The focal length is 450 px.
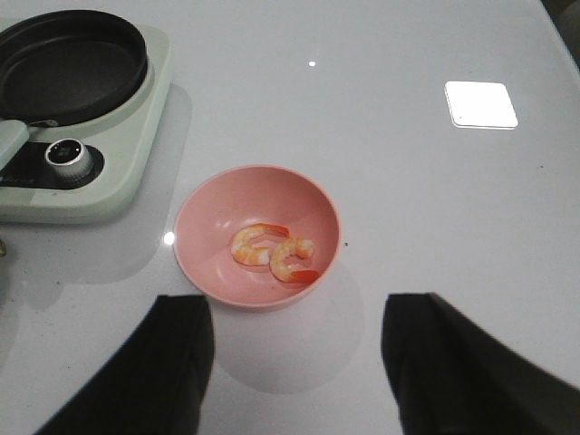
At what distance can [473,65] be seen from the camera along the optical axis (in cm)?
57.8

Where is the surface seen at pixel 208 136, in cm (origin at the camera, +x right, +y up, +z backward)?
(-8.7, 7.8, -49.6)

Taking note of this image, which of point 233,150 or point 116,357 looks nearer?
point 116,357

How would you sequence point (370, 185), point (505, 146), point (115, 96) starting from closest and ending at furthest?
1. point (115, 96)
2. point (370, 185)
3. point (505, 146)

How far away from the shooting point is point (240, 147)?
0.488m

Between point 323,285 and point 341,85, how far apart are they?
0.887 feet

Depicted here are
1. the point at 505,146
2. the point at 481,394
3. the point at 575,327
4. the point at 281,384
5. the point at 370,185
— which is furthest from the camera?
the point at 505,146

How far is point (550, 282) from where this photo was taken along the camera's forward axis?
0.402 metres

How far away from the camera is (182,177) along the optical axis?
0.462 meters

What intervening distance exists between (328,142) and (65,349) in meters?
0.320

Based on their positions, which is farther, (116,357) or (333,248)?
(333,248)

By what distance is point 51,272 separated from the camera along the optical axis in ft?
1.304

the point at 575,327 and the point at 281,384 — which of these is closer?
the point at 281,384

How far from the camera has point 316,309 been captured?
1.255 feet

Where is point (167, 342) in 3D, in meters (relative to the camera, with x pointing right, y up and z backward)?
(-0.024, -0.026, -0.088)

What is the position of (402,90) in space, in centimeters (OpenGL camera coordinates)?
(14.1, 14.3, -54.8)

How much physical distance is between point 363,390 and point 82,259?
0.267m

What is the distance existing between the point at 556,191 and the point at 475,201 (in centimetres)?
8.8

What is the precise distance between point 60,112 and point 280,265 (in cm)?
24.1

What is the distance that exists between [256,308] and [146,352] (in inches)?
9.69

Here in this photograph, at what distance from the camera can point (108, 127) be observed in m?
0.420

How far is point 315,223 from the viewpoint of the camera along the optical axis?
0.390 meters

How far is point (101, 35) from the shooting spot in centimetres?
49.3
